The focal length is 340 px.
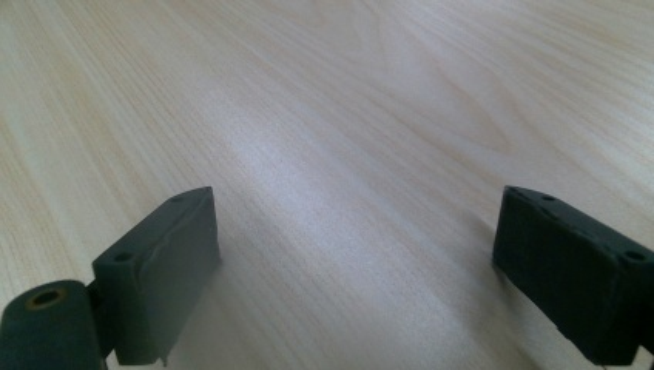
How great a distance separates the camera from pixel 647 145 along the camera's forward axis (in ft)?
0.392

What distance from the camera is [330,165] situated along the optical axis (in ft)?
0.381

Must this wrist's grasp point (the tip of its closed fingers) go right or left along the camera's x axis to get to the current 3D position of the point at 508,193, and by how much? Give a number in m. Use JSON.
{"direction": "right", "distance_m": 0.036}

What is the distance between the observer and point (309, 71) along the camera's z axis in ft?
0.452

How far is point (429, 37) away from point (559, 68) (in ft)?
0.179

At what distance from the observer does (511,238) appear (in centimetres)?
8.3

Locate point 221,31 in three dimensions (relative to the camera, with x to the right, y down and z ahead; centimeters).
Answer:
(-4.7, -6.9, 15.1)

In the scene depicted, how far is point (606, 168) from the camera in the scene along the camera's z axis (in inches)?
4.53

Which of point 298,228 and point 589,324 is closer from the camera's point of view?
point 589,324

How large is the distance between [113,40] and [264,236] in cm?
11.9

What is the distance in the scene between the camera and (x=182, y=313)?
0.072 meters

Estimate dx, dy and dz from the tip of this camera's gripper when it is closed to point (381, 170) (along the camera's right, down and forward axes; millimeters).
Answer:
(10, -11, 3)

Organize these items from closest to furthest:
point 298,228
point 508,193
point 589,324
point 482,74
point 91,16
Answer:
1. point 589,324
2. point 508,193
3. point 298,228
4. point 482,74
5. point 91,16

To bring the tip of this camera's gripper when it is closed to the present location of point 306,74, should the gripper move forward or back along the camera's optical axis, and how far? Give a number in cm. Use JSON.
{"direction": "forward", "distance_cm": 2.5}

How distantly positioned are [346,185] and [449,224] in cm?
3.5

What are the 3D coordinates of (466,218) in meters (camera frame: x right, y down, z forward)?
(0.045, 0.011, 0.107)

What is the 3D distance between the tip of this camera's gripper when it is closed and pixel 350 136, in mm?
26

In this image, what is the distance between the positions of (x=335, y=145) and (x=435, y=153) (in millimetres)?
36

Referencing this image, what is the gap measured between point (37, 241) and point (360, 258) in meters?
0.101

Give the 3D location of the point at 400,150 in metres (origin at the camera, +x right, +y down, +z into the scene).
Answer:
(0.026, -0.012, 0.119)

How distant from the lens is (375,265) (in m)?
0.100

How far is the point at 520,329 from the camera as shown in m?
0.091

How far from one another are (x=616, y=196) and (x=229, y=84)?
0.474ft

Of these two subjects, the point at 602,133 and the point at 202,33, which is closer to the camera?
the point at 602,133

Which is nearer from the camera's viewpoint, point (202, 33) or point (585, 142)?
point (585, 142)

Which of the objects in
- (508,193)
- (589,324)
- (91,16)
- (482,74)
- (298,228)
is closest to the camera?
(589,324)

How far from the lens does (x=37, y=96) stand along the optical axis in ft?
0.437
